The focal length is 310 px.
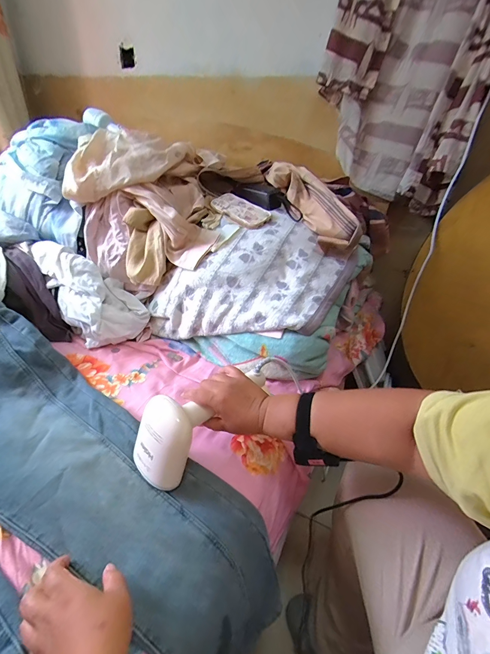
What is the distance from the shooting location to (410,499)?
1.566 feet

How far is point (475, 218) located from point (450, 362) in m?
0.43

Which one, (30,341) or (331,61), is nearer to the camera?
(30,341)

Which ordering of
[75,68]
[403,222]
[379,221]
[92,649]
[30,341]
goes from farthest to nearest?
[75,68], [403,222], [379,221], [30,341], [92,649]

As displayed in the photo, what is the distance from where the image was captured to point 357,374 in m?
0.93

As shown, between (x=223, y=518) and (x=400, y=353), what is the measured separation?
2.987 ft

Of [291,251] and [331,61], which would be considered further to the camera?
[331,61]

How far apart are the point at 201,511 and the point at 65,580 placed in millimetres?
180

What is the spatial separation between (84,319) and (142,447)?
0.36 meters

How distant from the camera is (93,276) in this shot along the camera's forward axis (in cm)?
72.3

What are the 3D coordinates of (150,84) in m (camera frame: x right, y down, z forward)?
(-0.373, -0.959, 1.233)

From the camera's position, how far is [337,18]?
0.99 metres

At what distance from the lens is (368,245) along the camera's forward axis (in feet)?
3.02

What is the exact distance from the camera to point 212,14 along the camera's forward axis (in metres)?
1.18

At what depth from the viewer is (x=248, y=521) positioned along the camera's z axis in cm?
47.0

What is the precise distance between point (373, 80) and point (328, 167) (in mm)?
294

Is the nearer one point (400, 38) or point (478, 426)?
point (478, 426)

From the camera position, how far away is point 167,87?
1.19 metres

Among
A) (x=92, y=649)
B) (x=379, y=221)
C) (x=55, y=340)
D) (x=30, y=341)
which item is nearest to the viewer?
(x=92, y=649)

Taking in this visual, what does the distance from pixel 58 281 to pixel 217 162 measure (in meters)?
0.53

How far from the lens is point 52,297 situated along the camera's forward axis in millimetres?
731

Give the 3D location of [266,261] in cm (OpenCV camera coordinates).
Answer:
(4.9, -15.1, 72.4)

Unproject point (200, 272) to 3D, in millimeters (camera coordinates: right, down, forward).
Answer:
(-102, -124, 711)
